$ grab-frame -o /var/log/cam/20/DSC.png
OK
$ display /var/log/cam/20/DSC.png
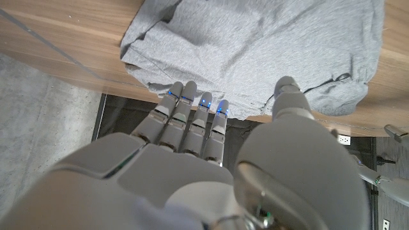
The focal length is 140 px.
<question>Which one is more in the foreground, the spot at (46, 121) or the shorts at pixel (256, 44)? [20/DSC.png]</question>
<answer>the shorts at pixel (256, 44)</answer>
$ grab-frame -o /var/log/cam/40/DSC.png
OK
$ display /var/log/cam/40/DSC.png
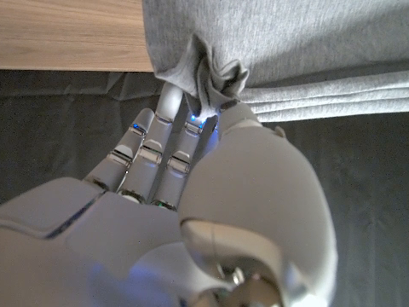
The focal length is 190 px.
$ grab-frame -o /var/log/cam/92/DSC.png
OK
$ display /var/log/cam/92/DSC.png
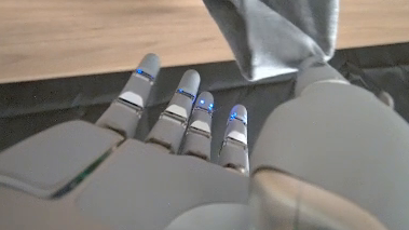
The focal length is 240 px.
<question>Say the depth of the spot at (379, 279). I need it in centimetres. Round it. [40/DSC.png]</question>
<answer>approx. 71 centimeters</answer>
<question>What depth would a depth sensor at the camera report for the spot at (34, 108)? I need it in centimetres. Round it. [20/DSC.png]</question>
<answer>approx. 50 centimeters</answer>
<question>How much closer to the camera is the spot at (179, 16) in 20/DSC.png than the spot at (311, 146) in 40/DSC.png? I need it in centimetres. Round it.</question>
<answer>45 centimeters</answer>
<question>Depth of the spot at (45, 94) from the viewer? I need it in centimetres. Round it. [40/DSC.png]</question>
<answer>approx. 37 centimeters</answer>
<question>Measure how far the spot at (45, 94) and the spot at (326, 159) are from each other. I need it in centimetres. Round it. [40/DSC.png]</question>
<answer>approx. 78 centimeters</answer>
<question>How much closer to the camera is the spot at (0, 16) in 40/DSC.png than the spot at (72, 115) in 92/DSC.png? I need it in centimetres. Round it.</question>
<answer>18 centimeters</answer>
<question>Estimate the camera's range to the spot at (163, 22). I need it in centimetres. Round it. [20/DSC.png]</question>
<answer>approx. 19 centimeters</answer>
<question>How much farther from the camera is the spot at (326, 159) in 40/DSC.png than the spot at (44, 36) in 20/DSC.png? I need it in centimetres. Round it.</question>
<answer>37 centimeters</answer>
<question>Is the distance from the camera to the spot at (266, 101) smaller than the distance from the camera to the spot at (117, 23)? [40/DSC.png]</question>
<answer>yes</answer>
